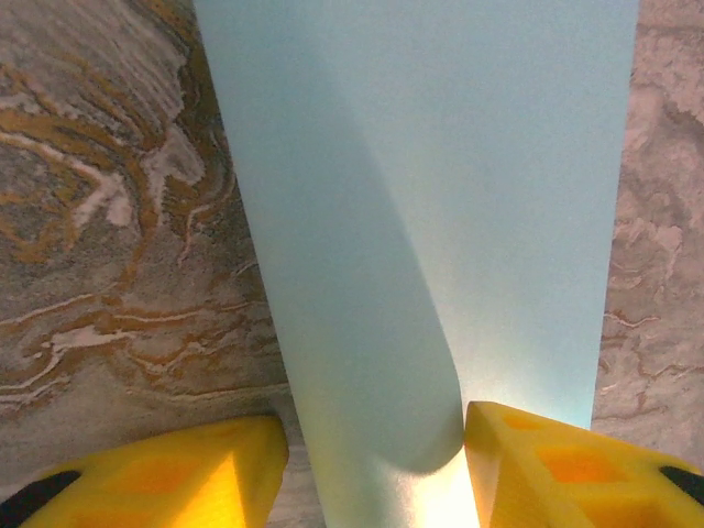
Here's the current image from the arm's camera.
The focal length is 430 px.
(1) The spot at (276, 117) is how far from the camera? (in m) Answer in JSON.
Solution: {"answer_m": 0.069}
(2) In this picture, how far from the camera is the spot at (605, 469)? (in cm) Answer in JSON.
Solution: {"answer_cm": 6.6}
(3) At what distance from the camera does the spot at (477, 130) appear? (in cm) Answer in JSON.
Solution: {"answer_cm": 8.5}
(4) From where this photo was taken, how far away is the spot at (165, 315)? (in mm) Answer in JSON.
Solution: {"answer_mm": 73}
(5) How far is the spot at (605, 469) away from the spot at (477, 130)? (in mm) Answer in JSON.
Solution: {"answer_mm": 63}
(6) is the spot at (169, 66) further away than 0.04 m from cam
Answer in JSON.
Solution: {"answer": true}
